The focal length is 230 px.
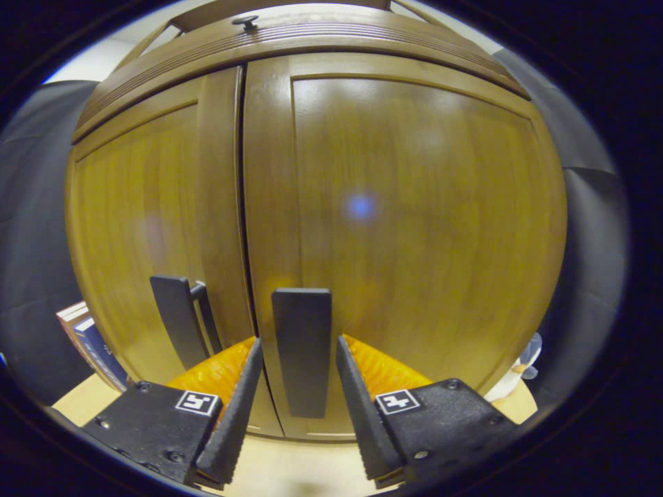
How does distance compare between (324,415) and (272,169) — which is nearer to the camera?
(272,169)

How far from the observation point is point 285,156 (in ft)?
0.369

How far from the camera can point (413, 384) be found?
0.079 metres

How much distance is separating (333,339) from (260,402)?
5.03 inches

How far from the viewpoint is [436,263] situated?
0.129 metres

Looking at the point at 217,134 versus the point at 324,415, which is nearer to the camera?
the point at 217,134

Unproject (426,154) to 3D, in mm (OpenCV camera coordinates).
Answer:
(59, -62, 112)

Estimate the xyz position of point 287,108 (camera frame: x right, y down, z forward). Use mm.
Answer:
(-22, -96, 105)

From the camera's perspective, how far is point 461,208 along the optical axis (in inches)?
4.73

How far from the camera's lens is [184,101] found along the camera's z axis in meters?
0.103

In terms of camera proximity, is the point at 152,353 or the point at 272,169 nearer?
the point at 272,169

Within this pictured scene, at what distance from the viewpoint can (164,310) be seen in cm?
11.2

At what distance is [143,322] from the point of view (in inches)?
6.11

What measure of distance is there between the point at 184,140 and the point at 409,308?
0.678ft

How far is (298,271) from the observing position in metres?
0.131

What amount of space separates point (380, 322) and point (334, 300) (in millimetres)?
37

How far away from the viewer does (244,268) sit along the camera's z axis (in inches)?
5.12

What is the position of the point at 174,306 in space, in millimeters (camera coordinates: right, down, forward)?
(-100, 43, 112)

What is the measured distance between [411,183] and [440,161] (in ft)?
0.090

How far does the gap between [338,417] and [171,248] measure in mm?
248

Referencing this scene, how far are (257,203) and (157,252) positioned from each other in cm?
9.9
